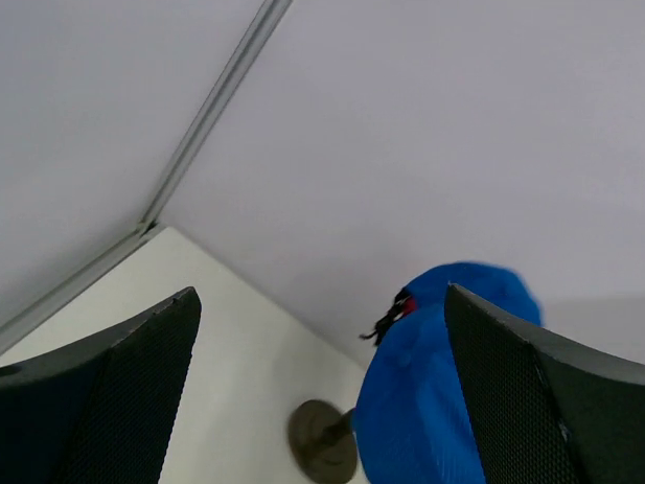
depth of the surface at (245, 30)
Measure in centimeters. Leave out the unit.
67.3
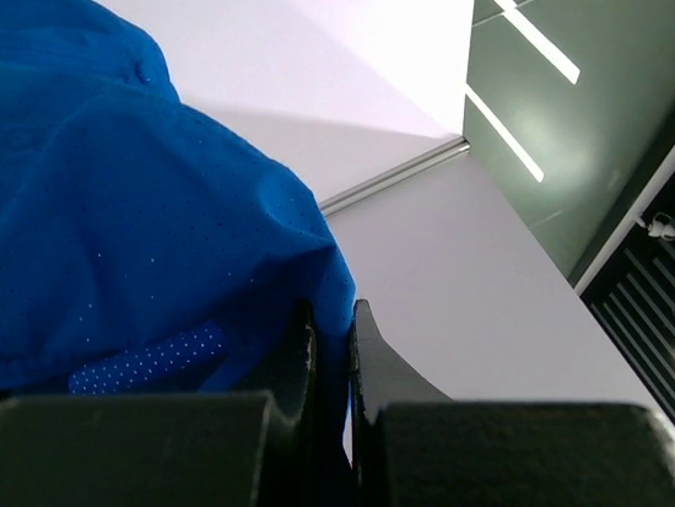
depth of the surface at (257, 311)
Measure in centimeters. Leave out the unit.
14.0
